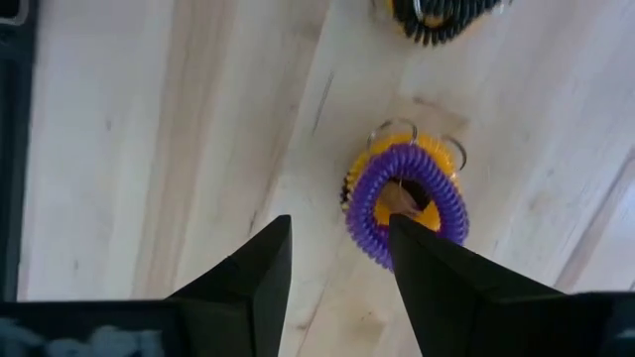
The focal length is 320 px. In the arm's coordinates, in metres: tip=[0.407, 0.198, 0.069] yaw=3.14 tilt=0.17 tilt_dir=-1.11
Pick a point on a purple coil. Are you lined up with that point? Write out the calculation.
Purple coil: pixel (407, 202)
Going straight down, the gripper lands at: (345, 186)
Error right in the image ≈ 0.027 m
Error up in the image ≈ -0.001 m
Image right, in the arm's axes = (cos(yaw), sin(yaw)) = (cos(3.14), sin(3.14)) = (-1.000, 0.002)
Image up, in the arm's axes = (-sin(yaw), cos(yaw)) = (-0.002, -1.000)
Move = error right * image right + error up * image up = 0.027 * (-1.000, 0.002) + (-0.001) * (-0.002, -1.000) = (-0.027, 0.001) m
New position = tip + move = (0.407, 0.198) + (-0.027, 0.001) = (0.380, 0.199) m
Length of the move = sqrt((-0.027)^2 + 0.001^2) = 0.027 m
Lined up (within 0.02 m)? 0.027 >= 0.02, so no
